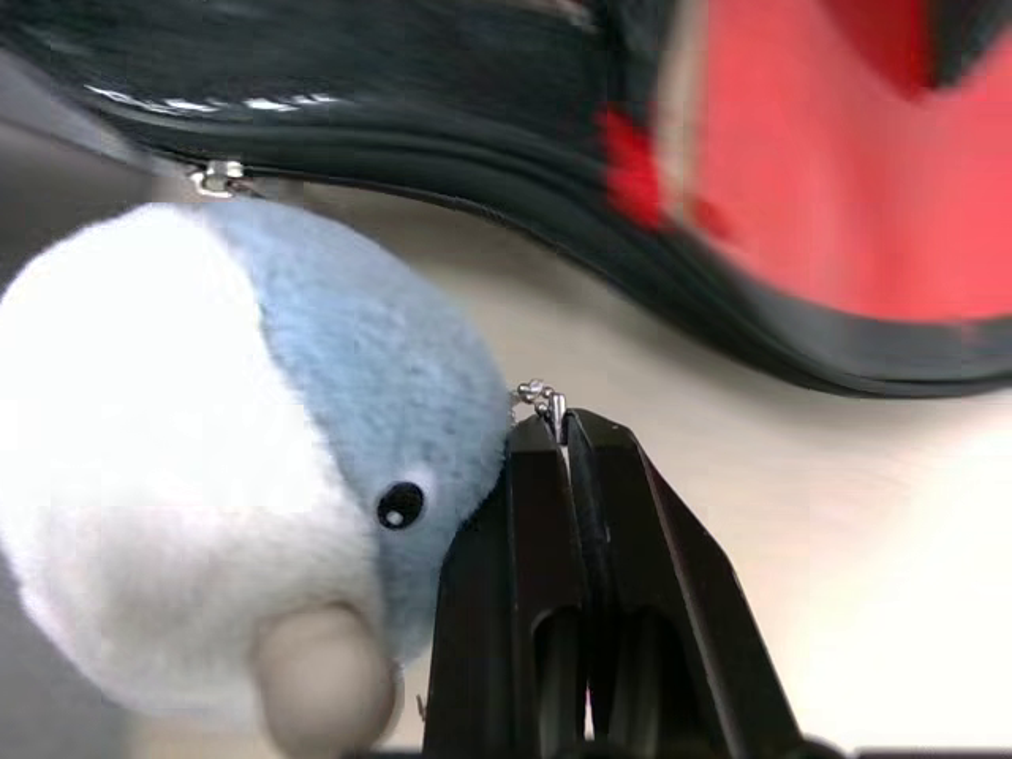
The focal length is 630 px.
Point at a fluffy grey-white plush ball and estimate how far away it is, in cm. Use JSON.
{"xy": [239, 459], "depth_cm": 6.8}
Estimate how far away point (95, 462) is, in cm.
7.0
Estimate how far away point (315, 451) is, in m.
0.069
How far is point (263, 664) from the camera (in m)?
0.066
